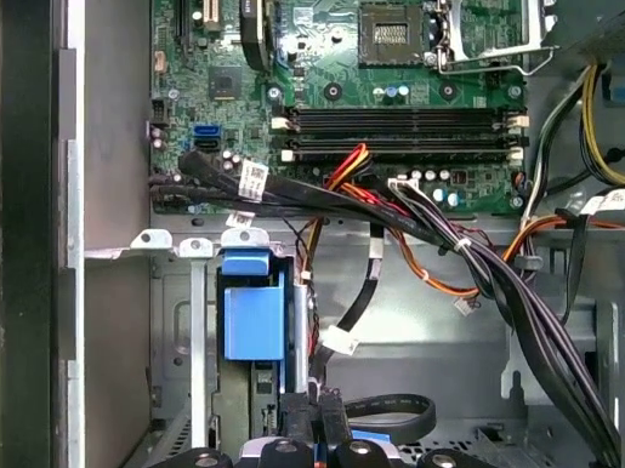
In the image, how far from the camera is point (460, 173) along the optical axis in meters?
0.311

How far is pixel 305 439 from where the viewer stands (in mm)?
122

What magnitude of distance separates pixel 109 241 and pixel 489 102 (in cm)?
24.8

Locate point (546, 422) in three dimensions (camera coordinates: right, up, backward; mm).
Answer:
(145, -117, -307)

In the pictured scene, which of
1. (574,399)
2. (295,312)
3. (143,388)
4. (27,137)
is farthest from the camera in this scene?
(143,388)

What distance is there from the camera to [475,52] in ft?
1.036

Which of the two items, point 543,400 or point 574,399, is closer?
point 574,399

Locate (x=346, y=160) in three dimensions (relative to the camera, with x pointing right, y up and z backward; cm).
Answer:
(1.7, 3.7, -24.6)

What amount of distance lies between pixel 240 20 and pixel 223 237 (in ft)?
0.438

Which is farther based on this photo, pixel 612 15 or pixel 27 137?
pixel 612 15

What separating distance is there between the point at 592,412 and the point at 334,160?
7.39 inches

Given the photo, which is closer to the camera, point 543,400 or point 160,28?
point 543,400

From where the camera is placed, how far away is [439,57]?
311 mm

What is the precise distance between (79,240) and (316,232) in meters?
0.133

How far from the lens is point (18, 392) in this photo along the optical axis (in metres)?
0.154

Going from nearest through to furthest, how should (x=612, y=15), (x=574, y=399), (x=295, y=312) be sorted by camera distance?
1. (x=295, y=312)
2. (x=574, y=399)
3. (x=612, y=15)

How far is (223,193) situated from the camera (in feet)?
0.829

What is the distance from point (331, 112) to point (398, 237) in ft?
0.294

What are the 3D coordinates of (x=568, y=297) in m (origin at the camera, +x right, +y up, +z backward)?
(0.126, -0.031, -0.245)

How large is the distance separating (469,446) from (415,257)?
125 mm

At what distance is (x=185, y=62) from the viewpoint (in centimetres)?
30.9

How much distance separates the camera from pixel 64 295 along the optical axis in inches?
6.28

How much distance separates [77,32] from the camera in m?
0.161
